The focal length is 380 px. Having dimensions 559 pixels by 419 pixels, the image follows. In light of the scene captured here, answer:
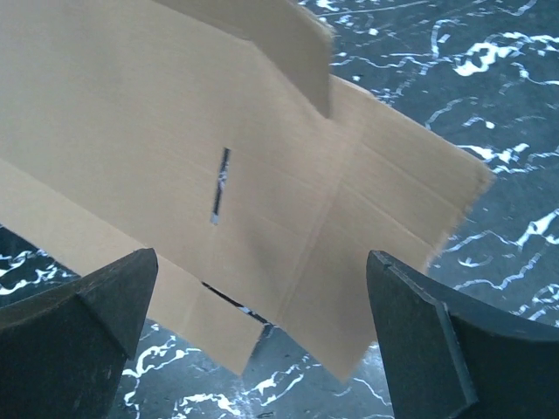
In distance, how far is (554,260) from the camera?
319 millimetres

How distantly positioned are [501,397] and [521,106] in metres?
0.350

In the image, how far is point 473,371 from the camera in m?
0.070

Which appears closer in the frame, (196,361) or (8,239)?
(196,361)

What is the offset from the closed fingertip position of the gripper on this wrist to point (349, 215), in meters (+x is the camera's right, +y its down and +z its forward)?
(0.043, -0.016, 0.038)

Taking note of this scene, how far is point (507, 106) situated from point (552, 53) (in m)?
0.066

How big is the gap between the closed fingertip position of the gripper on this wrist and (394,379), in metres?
0.064

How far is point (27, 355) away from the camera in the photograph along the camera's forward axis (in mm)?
72

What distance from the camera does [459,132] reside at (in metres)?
0.338

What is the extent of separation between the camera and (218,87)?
0.193 meters

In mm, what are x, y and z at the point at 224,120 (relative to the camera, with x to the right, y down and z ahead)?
(-29, -47, 200)

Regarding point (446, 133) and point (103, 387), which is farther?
point (446, 133)

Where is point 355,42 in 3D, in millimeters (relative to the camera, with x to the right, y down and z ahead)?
(72, -157, 356)

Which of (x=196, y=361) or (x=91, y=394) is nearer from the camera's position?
(x=91, y=394)

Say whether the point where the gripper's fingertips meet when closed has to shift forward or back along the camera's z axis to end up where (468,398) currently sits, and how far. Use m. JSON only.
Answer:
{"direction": "back", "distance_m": 0.077}

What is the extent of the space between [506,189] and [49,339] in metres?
0.354

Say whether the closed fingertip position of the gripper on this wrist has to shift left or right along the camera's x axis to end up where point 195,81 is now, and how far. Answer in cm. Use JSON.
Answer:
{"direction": "left", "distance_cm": 3.6}

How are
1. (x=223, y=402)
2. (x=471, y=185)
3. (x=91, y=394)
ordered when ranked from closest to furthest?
(x=91, y=394), (x=471, y=185), (x=223, y=402)

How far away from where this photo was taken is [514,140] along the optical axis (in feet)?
1.096

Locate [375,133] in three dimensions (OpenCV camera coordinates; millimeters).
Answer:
(41, -33, 164)

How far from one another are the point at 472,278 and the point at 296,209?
20.5 cm

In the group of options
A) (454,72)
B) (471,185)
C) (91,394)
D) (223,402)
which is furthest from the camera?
(454,72)

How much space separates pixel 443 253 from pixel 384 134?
20.2cm

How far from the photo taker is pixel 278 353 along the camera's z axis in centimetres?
32.4

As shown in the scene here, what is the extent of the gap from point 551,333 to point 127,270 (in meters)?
0.111

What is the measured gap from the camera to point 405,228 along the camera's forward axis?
17.3 centimetres

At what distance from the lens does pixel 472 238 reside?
32.5cm
